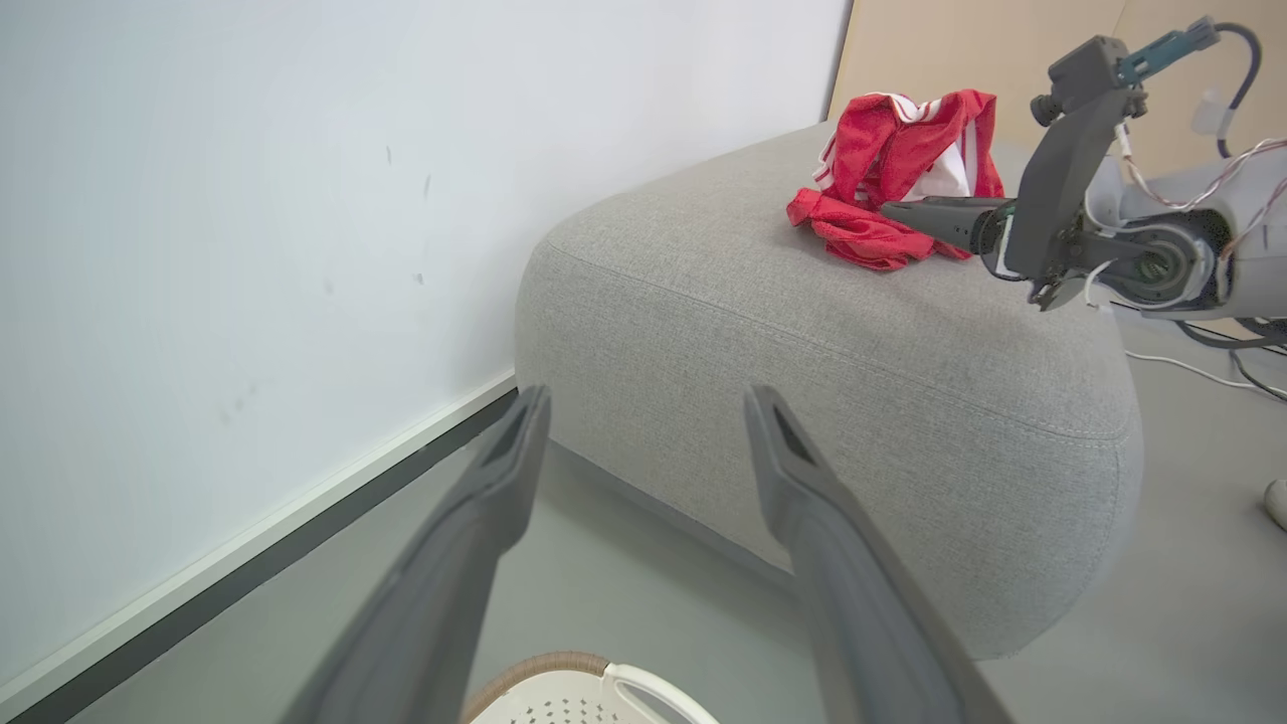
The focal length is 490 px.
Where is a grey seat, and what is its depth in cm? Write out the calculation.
Position in the image: (805, 343)
Opposite edges: (575, 215), (1126, 528)
Apparent span = √((1126 − 575)² + (528 − 215)²) = 634 px
Actual span ≈ 49.9 cm
Depth = focal length × actual span ÷ apparent span = 490 × 49.9 ÷ 634 = 38.6 cm
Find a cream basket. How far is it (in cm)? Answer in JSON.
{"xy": [584, 693], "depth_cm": 33.8}
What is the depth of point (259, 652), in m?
0.428
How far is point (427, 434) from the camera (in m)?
0.591
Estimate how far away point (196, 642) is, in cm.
42.5
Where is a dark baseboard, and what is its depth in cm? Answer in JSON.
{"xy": [301, 533], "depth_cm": 49.8}
